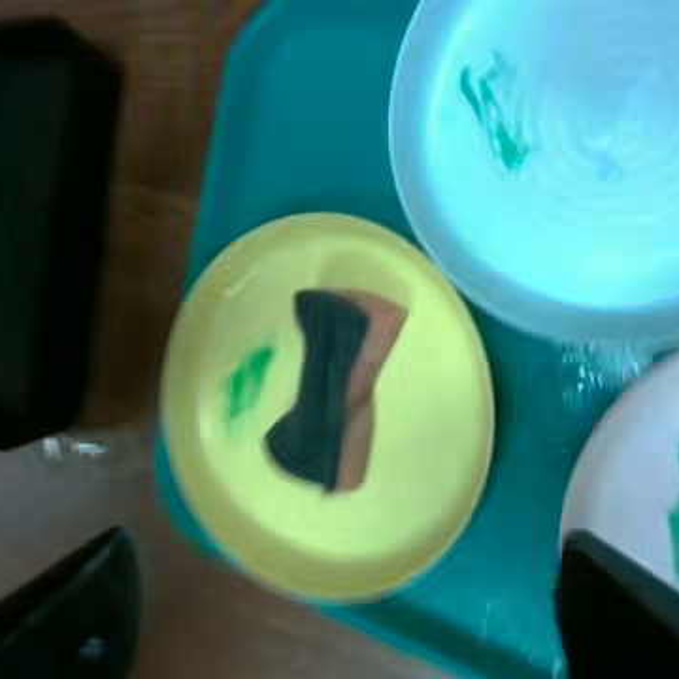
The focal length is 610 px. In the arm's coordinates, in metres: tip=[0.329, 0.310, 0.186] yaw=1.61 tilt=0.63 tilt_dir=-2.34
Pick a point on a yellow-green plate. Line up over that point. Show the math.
Yellow-green plate: at (427, 444)
Where the gripper would land: (546, 420)
Gap right in the picture ≈ -0.055 m
Gap up in the picture ≈ -0.014 m
Picture right, in the arm's axes = (cos(yaw), sin(yaw)) = (cos(1.61), sin(1.61)) = (-0.039, 0.999)
Picture up, in the arm's axes = (-sin(yaw), cos(yaw)) = (-0.999, -0.039)
Move = gap right · picture right + gap up · picture up = -0.055 · (-0.039, 0.999) + (-0.014) · (-0.999, -0.039) = (0.016, -0.054) m
Target = tip + move = (0.329, 0.310) + (0.016, -0.054) = (0.345, 0.256) m
Length of the move = √(0.016² + (-0.054)²) = 0.056 m
Lined up already (within 0.02 m)? 0.056 ≥ 0.02, so no
